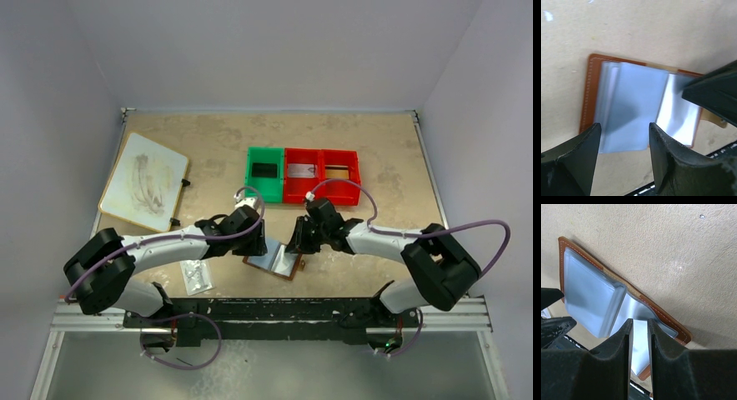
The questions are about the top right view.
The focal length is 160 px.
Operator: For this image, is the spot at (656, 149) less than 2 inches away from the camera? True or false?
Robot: false
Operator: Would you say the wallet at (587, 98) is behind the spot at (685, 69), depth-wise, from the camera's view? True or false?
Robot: false
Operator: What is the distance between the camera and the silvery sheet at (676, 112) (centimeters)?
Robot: It's roughly 20.1 centimeters from the lens.
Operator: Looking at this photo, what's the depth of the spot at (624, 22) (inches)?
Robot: Around 5.8 inches.
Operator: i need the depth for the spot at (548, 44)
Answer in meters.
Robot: 0.128 meters, roughly.
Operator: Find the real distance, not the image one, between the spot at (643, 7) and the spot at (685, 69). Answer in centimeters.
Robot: About 8.4 centimeters apart.
